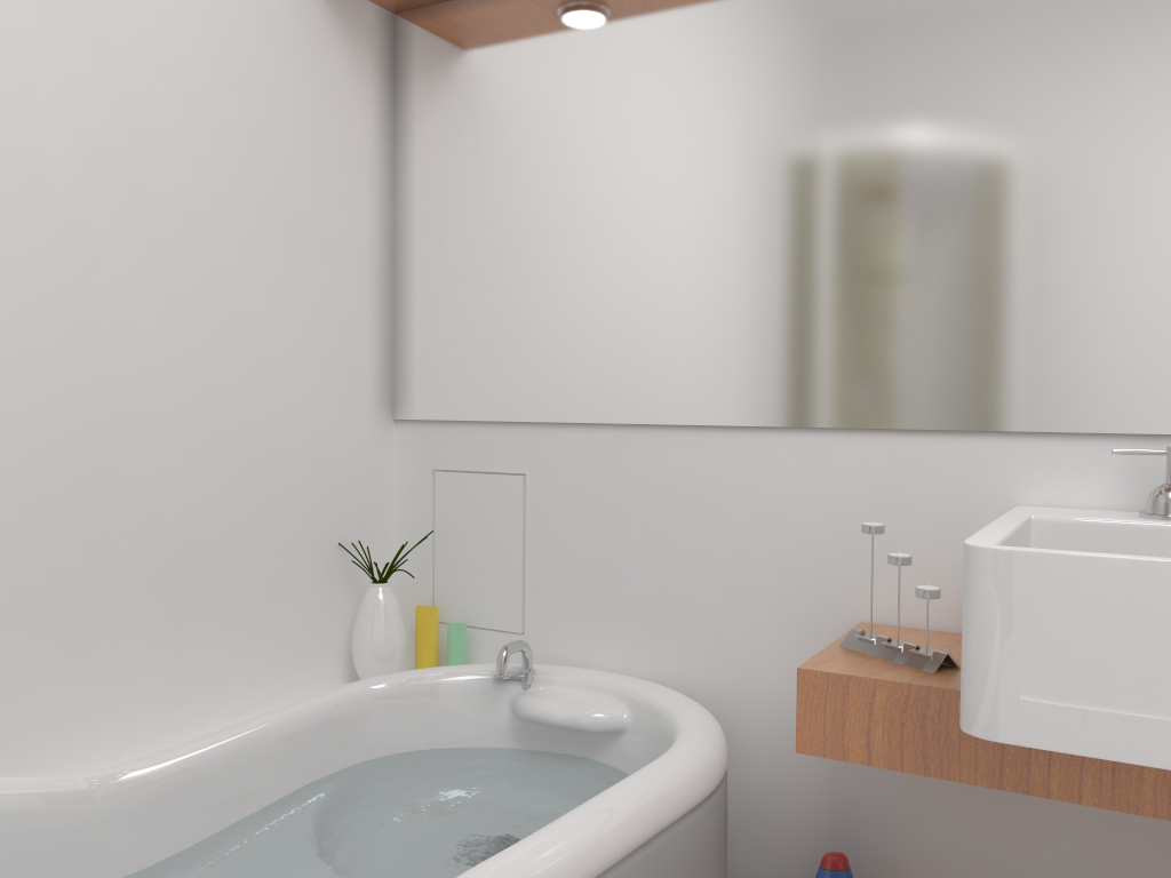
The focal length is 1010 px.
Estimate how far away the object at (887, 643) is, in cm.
150.2
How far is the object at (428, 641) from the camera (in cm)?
218.2
